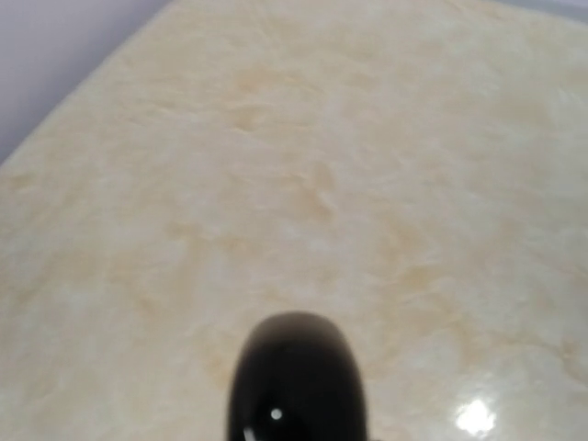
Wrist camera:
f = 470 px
Q1. How far does the spot at pixel column 442, row 385 lie from the point of view of this shot? Round it.
A1. Close to 20 cm.

Q2. How far into the scene is the spot at pixel column 15, row 175, counting from the camera? Round it.
A2. I'd estimate 53 cm.

Q3. Please report the distance between the lens and the spot at pixel column 371, row 354. Round it.
A3. The depth is 22 cm.

Q4. For the log: distance between the spot at pixel column 15, row 175 and the spot at pixel column 136, row 77? Round it.
A4. 20 cm or so.

Q5. Of the spot at pixel column 136, row 77 and the spot at pixel column 394, row 381, which is a longer way from the camera?
A5. The spot at pixel column 136, row 77 sits farther back.

Q6. how much further back is the spot at pixel column 14, row 234 compared to the spot at pixel column 348, row 343
Round it.
A6. Depth difference is 22 cm.

Q7. Estimate the real-world distance between the spot at pixel column 14, row 234 and the spot at pixel column 442, row 385. Round it.
A7. Straight line: 44 cm.

